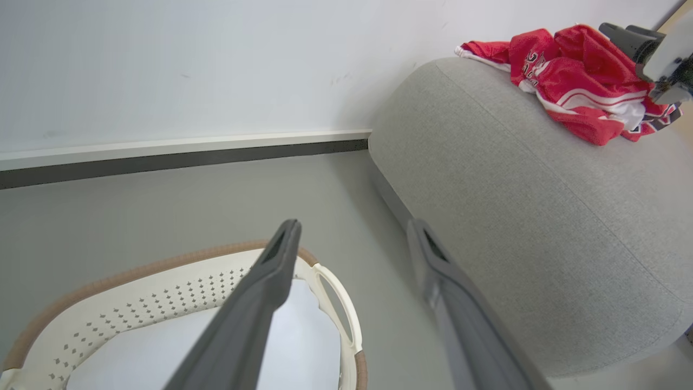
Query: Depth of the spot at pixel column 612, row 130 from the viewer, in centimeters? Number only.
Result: 35.2
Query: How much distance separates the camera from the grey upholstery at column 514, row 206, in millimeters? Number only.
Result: 363
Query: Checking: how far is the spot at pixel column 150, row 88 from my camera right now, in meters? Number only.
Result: 0.412
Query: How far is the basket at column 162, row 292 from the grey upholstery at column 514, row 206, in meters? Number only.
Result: 0.469
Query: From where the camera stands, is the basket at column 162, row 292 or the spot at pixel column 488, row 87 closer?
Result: basket at column 162, row 292
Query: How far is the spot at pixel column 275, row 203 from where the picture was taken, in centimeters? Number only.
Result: 57.2
